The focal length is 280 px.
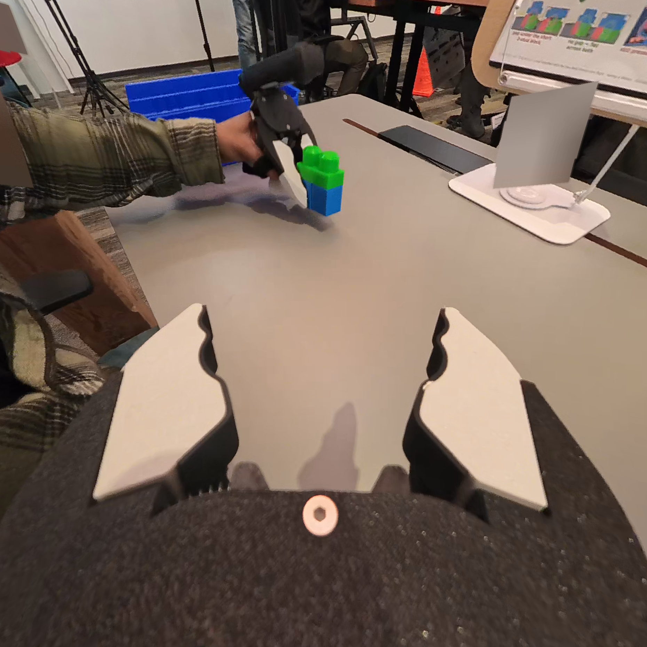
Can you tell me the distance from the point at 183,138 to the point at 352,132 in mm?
434

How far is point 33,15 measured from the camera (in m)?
2.916

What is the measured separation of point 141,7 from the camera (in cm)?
335.9

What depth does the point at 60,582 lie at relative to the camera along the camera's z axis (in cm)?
4.4

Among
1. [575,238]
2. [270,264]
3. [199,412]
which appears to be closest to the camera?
[199,412]

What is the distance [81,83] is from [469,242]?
5.295m

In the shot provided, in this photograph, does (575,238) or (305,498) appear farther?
(575,238)

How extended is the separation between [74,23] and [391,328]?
17.505 ft

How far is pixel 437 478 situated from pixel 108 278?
100.2 cm

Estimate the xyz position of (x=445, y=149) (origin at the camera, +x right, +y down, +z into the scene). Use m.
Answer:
(0.269, -0.385, 0.617)

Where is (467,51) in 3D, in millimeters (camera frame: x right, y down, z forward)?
(1209, -2291, 2342)

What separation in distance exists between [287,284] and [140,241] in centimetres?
24.2

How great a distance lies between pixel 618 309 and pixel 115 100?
13.063ft

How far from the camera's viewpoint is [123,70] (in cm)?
360.4

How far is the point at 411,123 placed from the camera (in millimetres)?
711

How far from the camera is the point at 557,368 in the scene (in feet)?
0.971

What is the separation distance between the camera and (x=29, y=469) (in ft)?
0.566

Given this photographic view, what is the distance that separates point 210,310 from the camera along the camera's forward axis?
1.115 ft

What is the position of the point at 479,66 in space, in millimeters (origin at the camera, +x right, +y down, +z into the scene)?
(236, -389, 422)

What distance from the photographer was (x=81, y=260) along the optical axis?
28.78 inches

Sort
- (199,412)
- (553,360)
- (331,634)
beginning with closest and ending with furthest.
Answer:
(331,634), (199,412), (553,360)

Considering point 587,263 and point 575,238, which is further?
point 575,238

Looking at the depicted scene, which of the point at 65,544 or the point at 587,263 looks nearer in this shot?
the point at 65,544
